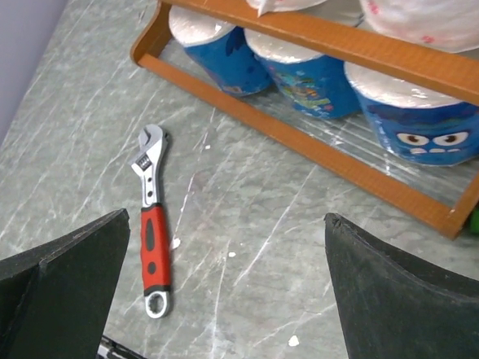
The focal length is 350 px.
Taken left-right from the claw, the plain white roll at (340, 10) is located 3.1 inches to the right.
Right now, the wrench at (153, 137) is 14.1 inches from the gripper tips.
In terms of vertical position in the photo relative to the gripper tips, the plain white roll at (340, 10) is further up.
